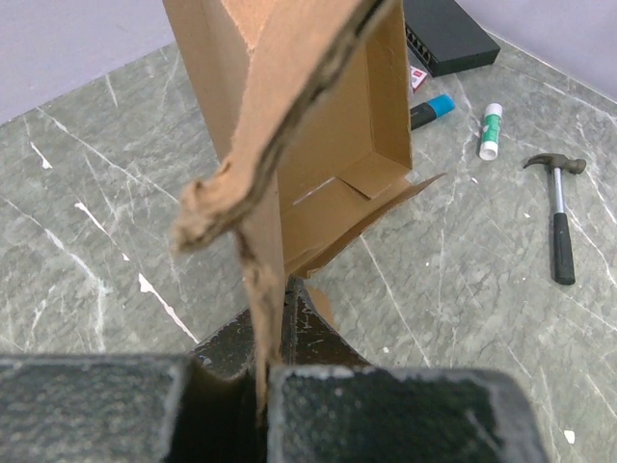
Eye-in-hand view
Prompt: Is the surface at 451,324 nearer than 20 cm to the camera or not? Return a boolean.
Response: False

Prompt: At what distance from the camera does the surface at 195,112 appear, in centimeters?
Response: The camera is 50.5 cm from the surface at 195,112.

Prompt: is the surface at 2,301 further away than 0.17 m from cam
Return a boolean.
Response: True

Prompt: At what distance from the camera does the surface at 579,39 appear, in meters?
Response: Maybe 0.598 m.

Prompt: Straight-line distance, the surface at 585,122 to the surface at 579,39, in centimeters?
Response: Roughly 15.4 cm.

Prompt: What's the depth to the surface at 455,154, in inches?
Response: The camera is 19.4 in from the surface at 455,154.

